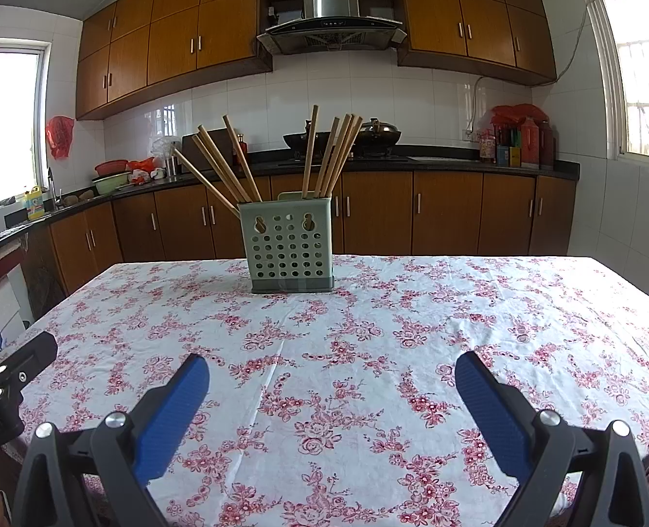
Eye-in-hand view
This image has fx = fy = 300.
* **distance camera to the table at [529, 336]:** 11.5 inches.
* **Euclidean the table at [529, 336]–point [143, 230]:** 76.6 inches.
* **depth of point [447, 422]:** 8.1 inches.
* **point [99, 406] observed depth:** 8.4 inches.
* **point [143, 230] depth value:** 64.0 inches.
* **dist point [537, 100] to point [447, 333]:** 92.1 inches.
